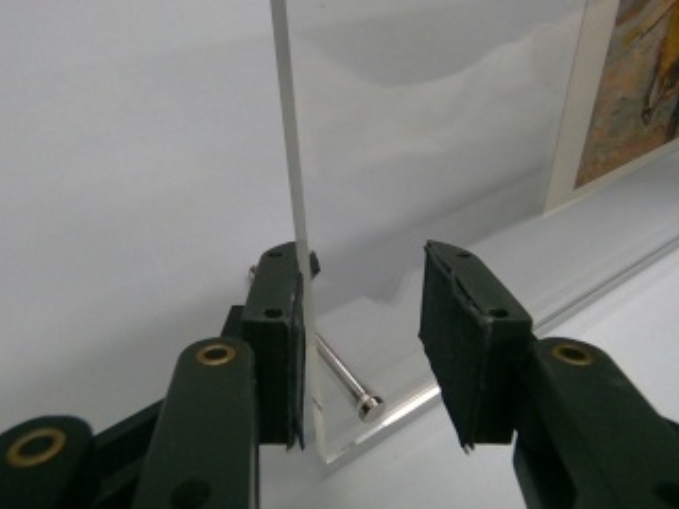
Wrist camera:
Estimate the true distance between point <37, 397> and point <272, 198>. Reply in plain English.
The distance of point <37, 397> from point <272, 198> is about 10.7 centimetres.
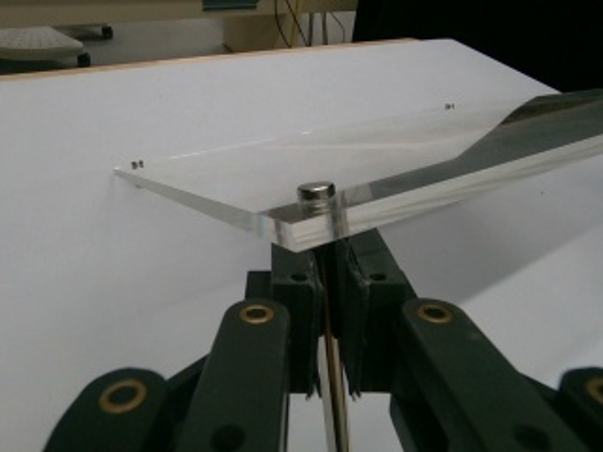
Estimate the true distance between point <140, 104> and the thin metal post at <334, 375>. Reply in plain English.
The distance of point <140, 104> from the thin metal post at <334, 375> is about 32.1 centimetres.
